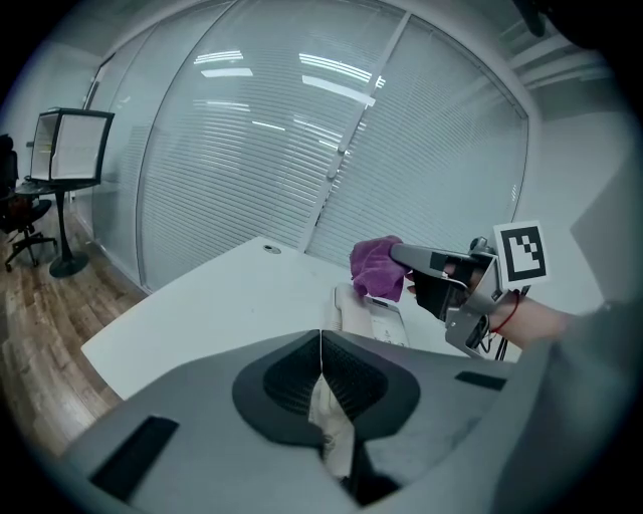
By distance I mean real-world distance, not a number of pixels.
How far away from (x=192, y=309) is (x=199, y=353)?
0.259ft

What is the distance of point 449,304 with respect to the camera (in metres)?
0.164

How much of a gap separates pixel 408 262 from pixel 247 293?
0.284 metres

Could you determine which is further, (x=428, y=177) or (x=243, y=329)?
(x=428, y=177)

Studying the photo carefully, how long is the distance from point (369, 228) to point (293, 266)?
35.3 centimetres

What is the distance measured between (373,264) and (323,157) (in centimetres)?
50.2

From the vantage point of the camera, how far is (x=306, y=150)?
51.6 centimetres

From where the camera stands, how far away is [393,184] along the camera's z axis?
55.6cm

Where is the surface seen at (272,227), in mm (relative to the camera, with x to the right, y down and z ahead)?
(-202, -116, 611)

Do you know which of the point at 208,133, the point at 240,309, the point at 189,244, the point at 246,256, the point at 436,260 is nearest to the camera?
the point at 436,260

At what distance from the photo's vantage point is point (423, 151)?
0.503 metres

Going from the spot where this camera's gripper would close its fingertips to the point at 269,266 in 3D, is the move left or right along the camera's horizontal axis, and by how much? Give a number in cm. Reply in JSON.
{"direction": "left", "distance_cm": 15.2}

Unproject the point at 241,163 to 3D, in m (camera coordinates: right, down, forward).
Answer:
(-0.328, -0.381, 0.529)

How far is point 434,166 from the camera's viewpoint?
51.9 centimetres

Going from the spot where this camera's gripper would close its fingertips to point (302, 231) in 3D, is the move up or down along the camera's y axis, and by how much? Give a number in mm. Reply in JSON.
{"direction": "up", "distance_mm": 151}

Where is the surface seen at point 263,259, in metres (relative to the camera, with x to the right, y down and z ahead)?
(-0.172, 0.013, 0.439)

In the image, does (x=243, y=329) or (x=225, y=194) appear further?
(x=225, y=194)

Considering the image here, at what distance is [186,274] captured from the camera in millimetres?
242

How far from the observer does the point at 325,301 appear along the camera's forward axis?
36.5 centimetres

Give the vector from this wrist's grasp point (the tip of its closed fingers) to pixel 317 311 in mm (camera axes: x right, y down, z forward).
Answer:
(-15, 69, 208)

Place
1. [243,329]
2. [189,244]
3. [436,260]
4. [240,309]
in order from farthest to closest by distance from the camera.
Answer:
[189,244], [240,309], [243,329], [436,260]

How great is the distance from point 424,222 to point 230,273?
0.748 meters

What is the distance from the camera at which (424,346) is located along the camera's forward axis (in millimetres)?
321

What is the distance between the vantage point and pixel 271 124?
483 millimetres

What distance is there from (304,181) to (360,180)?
218 mm

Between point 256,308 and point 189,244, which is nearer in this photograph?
point 256,308

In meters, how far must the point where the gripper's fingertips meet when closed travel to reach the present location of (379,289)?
0.114
